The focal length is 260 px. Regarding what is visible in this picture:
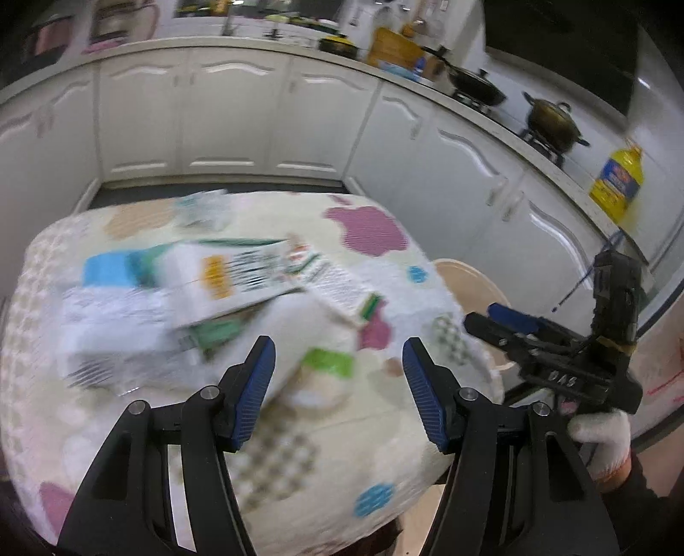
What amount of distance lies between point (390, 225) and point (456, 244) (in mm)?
514

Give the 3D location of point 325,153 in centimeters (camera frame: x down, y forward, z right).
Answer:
(-69.3, 132.5, -7.2)

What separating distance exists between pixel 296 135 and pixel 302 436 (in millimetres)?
1326

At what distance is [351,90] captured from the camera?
1057mm

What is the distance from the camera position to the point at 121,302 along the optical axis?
13.4 centimetres

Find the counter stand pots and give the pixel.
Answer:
[552, 122]

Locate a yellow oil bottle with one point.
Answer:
(616, 180)

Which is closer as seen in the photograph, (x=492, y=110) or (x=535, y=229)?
(x=535, y=229)

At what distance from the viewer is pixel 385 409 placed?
21.5 centimetres

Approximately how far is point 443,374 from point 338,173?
1515 mm

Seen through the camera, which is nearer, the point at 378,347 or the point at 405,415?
the point at 405,415

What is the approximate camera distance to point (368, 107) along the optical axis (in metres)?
1.162

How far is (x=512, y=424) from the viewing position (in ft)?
0.199

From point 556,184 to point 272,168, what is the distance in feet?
4.171

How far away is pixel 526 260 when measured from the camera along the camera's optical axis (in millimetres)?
597

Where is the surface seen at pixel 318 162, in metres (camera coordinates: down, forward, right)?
(-0.653, 1.359, -0.111)

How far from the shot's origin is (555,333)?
183mm

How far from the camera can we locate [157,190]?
103.8 cm

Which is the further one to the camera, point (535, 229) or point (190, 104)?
point (190, 104)
